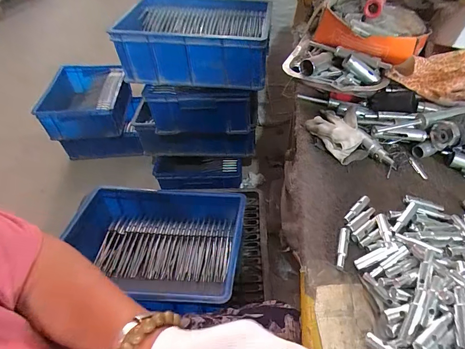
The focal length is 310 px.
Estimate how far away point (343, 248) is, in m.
0.35
